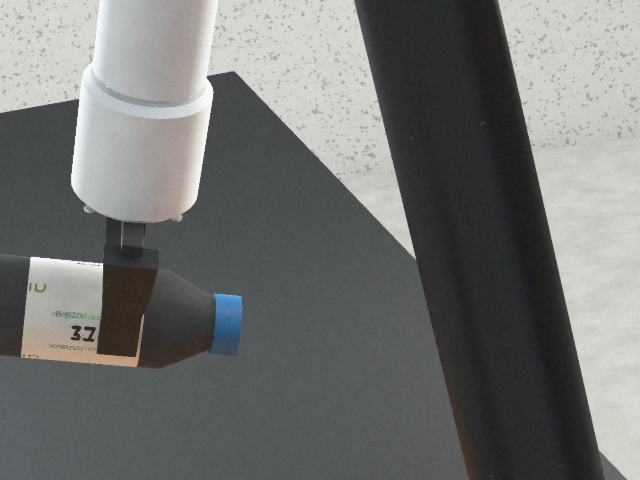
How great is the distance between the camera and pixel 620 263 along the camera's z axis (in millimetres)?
3233

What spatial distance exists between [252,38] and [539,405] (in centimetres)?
339.3

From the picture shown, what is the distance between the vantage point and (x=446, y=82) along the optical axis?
0.555 meters

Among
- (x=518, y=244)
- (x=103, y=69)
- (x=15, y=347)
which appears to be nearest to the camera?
(x=518, y=244)

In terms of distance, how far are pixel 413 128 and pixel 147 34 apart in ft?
0.588

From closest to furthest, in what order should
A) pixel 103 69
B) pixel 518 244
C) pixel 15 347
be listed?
pixel 518 244
pixel 103 69
pixel 15 347

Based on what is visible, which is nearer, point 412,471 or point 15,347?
point 15,347

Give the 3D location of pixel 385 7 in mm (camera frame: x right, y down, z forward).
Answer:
(22, -78, 555)

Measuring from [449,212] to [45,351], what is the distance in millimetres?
295

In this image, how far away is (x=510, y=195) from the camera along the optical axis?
565 mm

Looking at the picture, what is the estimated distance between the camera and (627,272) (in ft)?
10.438

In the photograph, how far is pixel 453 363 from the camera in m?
0.584

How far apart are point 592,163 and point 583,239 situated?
1.770 ft

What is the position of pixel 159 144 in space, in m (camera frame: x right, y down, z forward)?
(-0.071, -0.042, 0.726)

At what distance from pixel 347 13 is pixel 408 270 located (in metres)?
2.622

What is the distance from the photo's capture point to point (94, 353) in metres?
0.795

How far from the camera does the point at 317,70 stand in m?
3.953

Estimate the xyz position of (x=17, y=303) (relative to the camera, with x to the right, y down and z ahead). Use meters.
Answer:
(-0.143, 0.030, 0.781)

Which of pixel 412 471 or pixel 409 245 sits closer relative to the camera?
pixel 412 471

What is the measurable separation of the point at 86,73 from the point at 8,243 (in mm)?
863

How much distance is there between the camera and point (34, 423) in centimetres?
115.6

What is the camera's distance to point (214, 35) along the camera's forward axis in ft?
12.829
